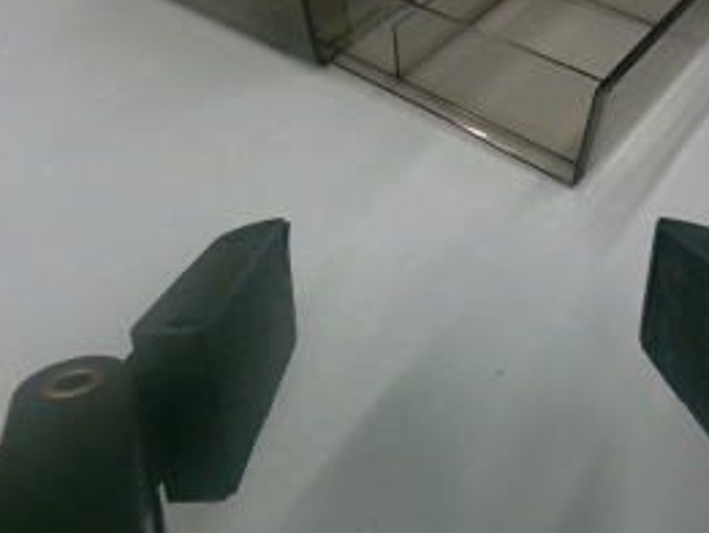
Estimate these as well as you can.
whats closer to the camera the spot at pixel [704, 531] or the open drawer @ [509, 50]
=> The spot at pixel [704, 531]
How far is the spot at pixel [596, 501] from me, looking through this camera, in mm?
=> ~102 millimetres
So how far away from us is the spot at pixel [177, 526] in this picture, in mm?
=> ~113 millimetres
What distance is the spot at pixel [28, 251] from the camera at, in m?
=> ~0.163 metres
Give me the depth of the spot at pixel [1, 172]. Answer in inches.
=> ~7.3 inches
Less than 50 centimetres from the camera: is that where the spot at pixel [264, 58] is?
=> Yes
